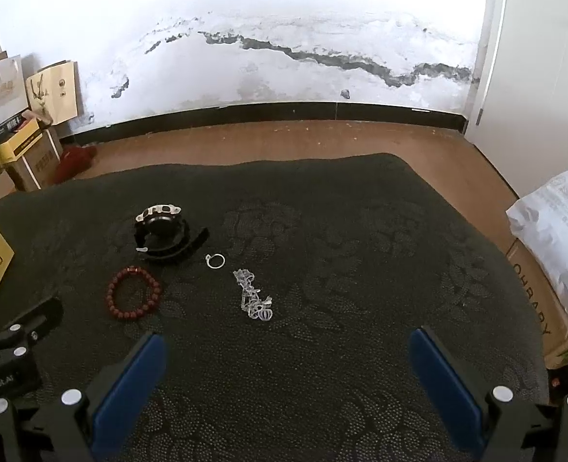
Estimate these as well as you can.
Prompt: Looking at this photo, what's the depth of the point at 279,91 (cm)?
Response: Estimated at 142 centimeters.

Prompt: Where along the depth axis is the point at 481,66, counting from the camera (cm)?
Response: Depth: 119 centimeters.

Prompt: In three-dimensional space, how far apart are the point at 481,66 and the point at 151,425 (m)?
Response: roughly 1.89 meters

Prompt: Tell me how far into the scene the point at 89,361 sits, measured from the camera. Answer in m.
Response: It's about 0.22 meters away.

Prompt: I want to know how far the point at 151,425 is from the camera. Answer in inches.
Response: The depth is 7 inches.

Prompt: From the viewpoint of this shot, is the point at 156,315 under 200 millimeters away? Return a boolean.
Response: false

